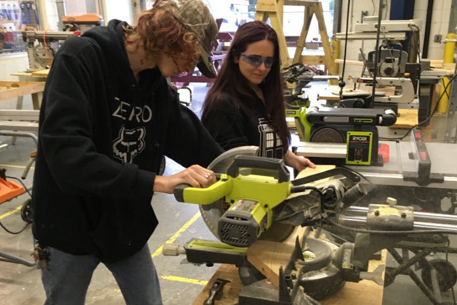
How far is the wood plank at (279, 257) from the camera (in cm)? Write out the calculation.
Opposite edges: (306, 227), (271, 283)
True span ≈ 15.2 cm
Apparent span = sqrt((306 - 271)^2 + (283 - 227)^2) = 66 px
Focal length ≈ 450 px
Distance from the camera = focal length * true span / apparent span = 450 * 15.2 / 66 = 103.6 cm
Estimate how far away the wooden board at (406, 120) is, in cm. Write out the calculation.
Opposite edges: (393, 124), (417, 124)
True span ≈ 15.7 cm
Apparent span = 417 - 393 = 24 px
Distance from the camera = focal length * true span / apparent span = 450 * 15.7 / 24 = 294.4 cm
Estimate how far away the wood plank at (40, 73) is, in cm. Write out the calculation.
Opposite edges: (31, 74), (49, 71)
True span ≈ 19.2 cm
Apparent span = sqrt((49 - 31)^2 + (74 - 71)^2) = 18 px
Distance from the camera = focal length * true span / apparent span = 450 * 19.2 / 18 = 480.0 cm
